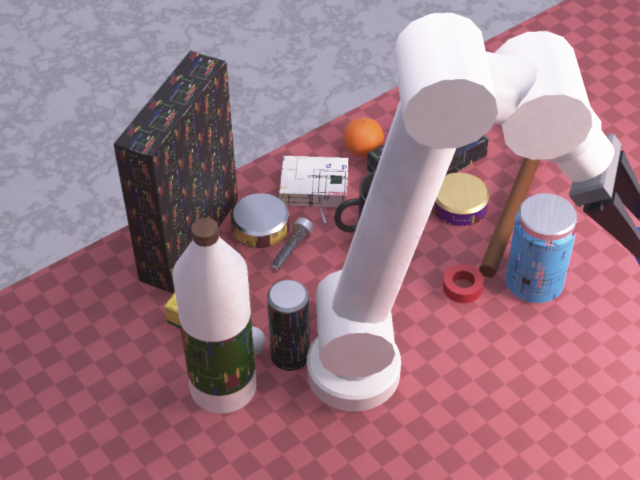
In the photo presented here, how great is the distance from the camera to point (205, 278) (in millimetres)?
1366

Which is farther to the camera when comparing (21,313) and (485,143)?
(485,143)

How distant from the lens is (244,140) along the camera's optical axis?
3.05 m

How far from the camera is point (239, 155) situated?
9.882 feet

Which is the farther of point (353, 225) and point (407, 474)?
point (353, 225)

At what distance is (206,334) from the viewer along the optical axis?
4.673ft

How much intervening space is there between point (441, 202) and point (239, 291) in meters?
0.46

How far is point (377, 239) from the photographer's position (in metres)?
1.34

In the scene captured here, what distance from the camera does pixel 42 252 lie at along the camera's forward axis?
9.186ft

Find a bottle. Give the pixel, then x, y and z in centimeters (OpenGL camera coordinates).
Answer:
(215,321), at (-12.3, -9.6, -140.5)

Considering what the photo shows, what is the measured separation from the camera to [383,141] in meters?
1.89

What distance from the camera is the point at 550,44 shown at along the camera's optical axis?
1270 millimetres

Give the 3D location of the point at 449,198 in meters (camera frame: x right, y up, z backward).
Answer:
(0.191, 0.061, -1.755)

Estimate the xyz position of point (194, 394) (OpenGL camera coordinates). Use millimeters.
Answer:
(-163, -201, -1548)

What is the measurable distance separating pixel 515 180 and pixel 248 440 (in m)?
0.59

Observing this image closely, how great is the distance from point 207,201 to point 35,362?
325mm

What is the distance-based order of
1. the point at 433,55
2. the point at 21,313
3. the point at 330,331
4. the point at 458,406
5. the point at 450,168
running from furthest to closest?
the point at 450,168, the point at 21,313, the point at 458,406, the point at 330,331, the point at 433,55

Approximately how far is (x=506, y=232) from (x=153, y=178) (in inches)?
20.89
